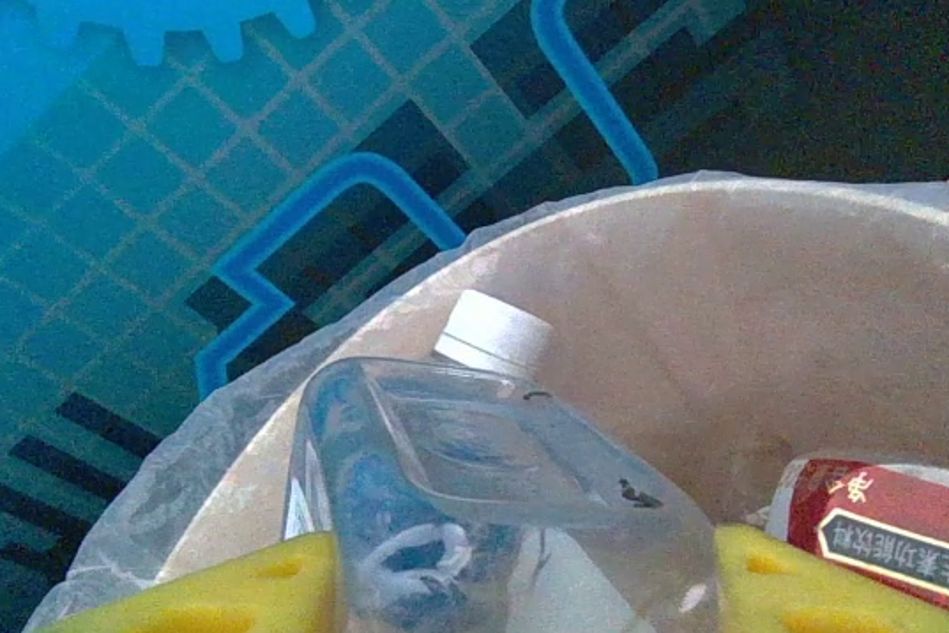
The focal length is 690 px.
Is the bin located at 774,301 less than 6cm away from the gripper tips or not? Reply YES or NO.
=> NO
